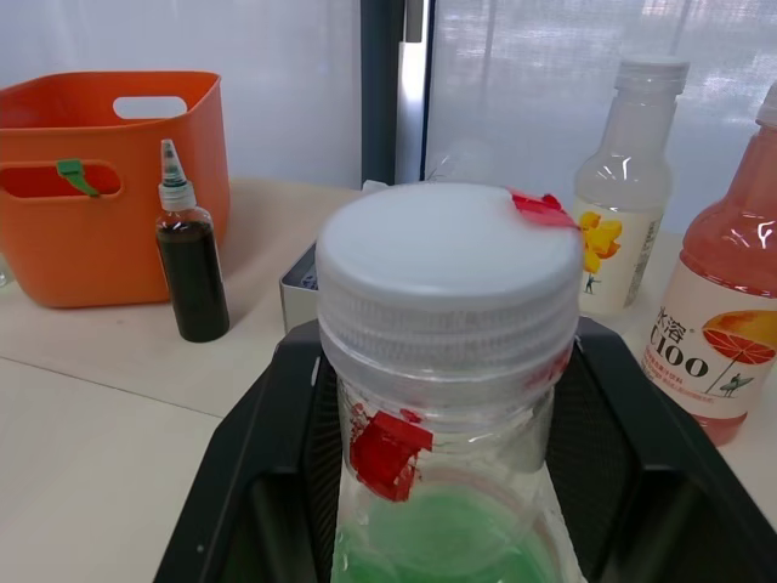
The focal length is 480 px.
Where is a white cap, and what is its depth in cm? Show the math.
Pixel: (446, 262)
Edge pixels: (319, 290), (577, 302)
Size in the image = sqrt((577 - 319)^2 + (302 - 290)^2) = 258 px
Real size: about 3.4 cm
Depth = focal length * real size / size in the image = 480 * 3.4 / 258 = 6.3 cm
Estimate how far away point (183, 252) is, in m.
0.324
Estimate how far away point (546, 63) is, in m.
0.638
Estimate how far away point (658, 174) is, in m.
0.309
